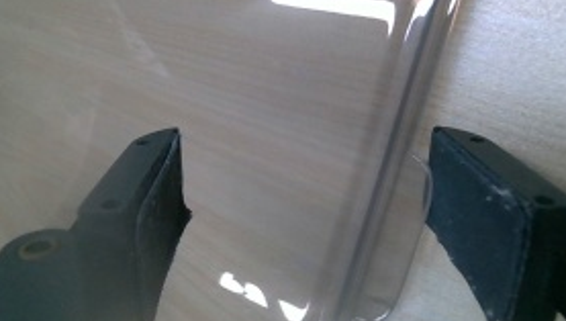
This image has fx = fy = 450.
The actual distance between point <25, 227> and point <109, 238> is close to 199 mm.
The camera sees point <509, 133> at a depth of 101 mm.
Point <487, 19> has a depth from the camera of 102 mm.
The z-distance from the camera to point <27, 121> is 226 mm.
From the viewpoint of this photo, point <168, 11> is 161 mm away.
